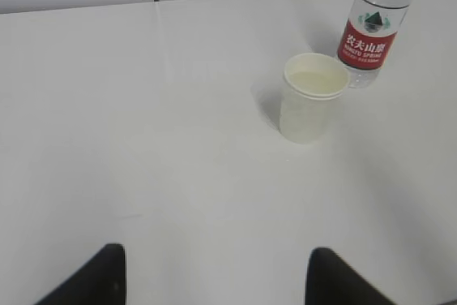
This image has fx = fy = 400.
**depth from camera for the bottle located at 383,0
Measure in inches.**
18.3 in.

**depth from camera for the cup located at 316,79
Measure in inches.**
17.1 in.

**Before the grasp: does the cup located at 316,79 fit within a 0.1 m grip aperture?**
Yep.

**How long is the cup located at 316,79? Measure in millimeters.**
100 mm.

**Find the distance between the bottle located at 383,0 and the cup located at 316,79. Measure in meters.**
0.133 m.

